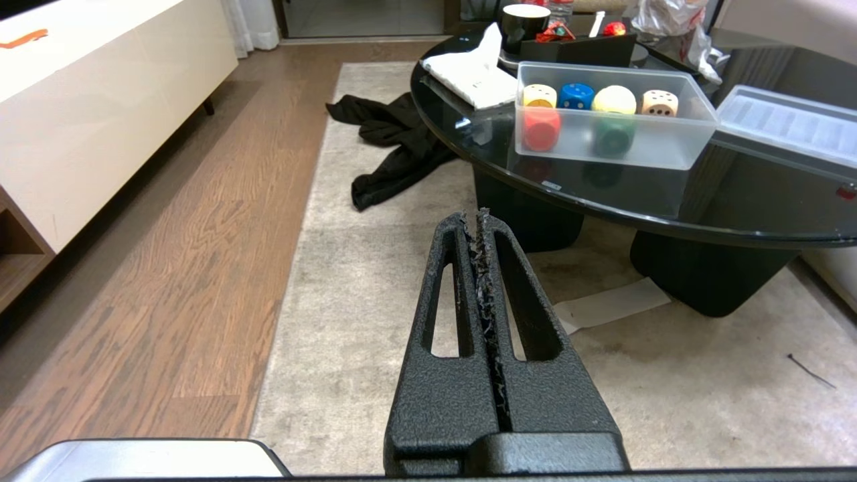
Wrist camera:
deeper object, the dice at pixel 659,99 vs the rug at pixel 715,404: The rug
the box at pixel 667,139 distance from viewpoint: 57 cm
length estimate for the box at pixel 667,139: 25 cm
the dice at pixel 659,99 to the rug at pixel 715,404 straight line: 54 cm
